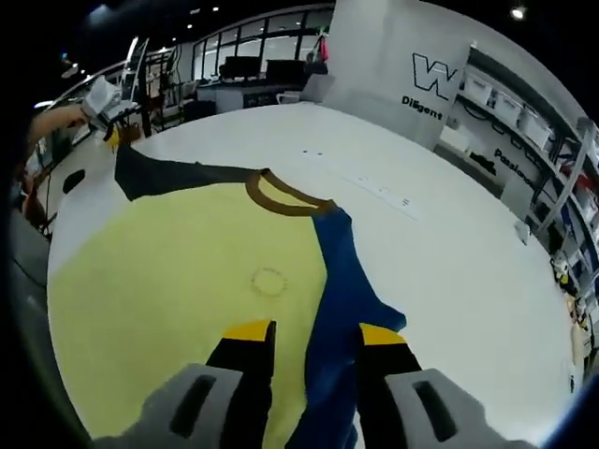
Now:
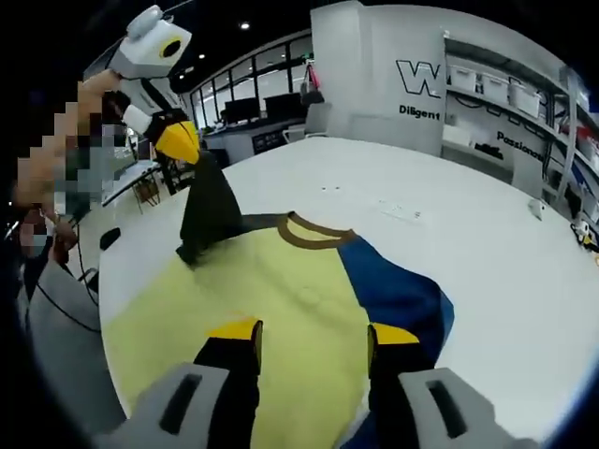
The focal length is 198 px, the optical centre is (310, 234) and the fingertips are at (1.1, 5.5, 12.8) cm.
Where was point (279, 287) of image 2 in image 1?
[238, 254]
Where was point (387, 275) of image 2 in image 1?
[353, 263]
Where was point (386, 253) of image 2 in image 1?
[357, 237]
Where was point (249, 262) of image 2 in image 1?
[209, 219]
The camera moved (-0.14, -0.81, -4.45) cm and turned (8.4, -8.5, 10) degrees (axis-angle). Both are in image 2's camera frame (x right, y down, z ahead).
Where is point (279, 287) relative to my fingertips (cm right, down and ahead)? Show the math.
Match in image 1: (238, 254)
Lens distortion: small
With the camera's turn undone = (238, 254) rotated by (-8.4, 8.5, -10) degrees = (275, 292)
Disparity in y = 292 - 287 = 5 px, too small to triangulate
Estimated depth: about 24.2 cm
Right of the camera: about -4.0 cm
Down from the camera: about 6.8 cm
From the fingertips = (right, down, depth) - fingertips = (-4.0, 6.8, 24.2) - (1.1, 5.5, 12.8) = (-5.1, 1.3, 11.4) cm
Between the fingers? no
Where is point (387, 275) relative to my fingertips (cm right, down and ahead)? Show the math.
Match in image 1: (353, 263)
Lens distortion: too large to triangulate
Estimated depth: about 23.3 cm
Right of the camera: about 9.8 cm
Down from the camera: about 5.2 cm
From the fingertips = (right, down, depth) - fingertips = (9.8, 5.2, 23.3) - (1.1, 5.5, 12.8) = (8.7, -0.3, 10.5) cm
Between the fingers? no
